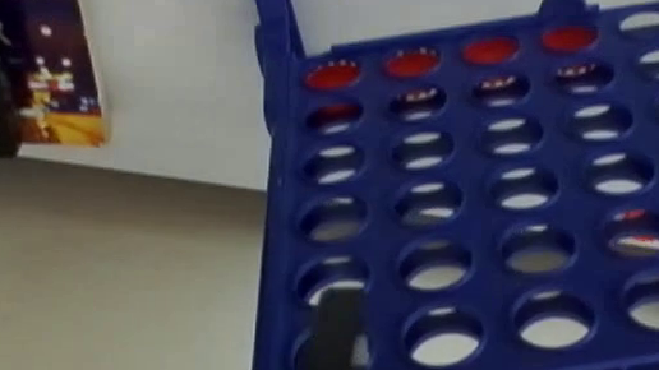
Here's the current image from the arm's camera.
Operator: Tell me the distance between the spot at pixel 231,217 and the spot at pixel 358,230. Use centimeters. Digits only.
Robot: 24
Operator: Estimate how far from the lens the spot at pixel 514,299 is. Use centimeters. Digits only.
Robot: 30
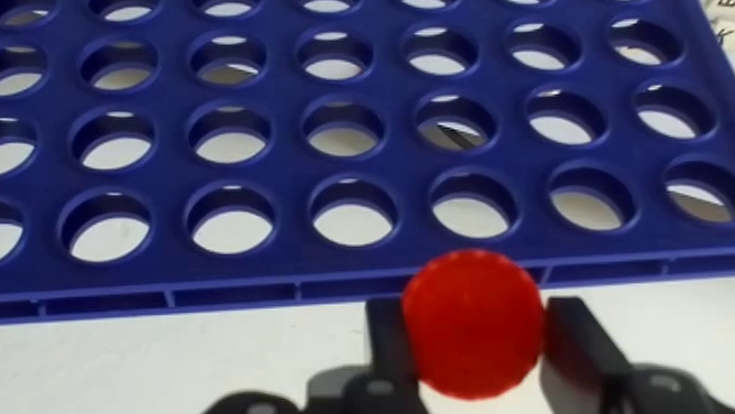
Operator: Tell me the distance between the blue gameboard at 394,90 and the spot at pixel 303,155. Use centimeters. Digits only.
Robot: 4
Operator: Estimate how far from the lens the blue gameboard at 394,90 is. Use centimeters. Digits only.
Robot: 26
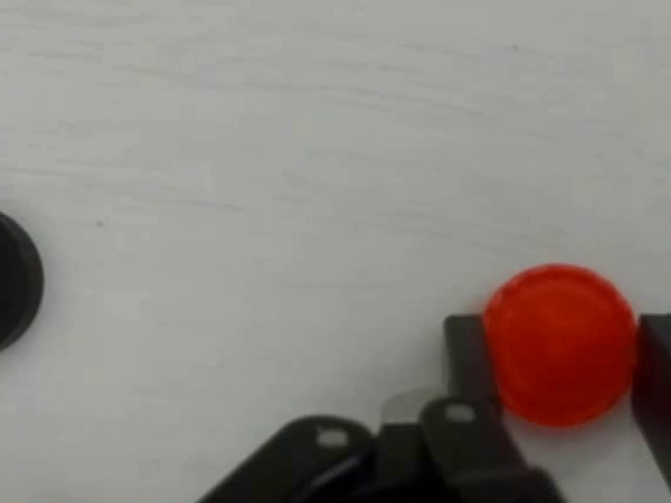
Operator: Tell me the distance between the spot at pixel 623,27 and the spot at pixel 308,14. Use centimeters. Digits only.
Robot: 6
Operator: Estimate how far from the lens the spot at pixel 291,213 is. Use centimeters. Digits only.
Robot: 18
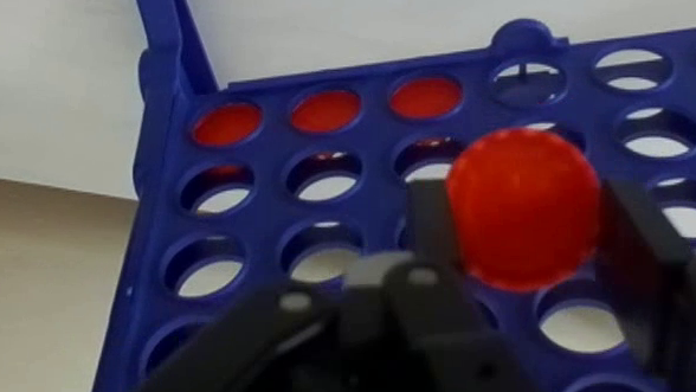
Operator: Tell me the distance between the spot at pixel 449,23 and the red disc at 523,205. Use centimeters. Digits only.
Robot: 19
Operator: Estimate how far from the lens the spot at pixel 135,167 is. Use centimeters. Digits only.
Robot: 29
